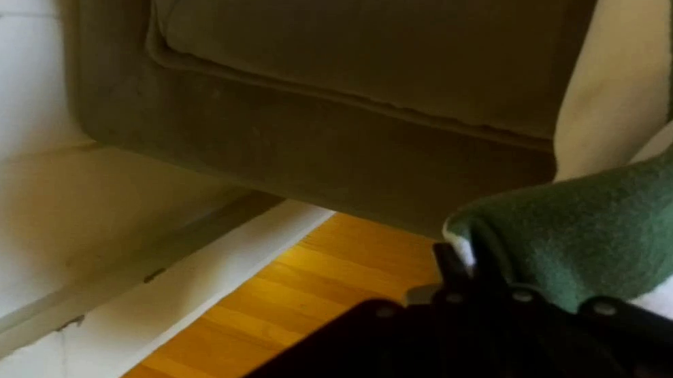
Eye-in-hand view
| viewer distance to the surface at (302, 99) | 260 mm |
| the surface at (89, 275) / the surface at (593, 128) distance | 342 mm |
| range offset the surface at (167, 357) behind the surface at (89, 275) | 1022 mm |
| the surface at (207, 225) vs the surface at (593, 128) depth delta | 303 mm |
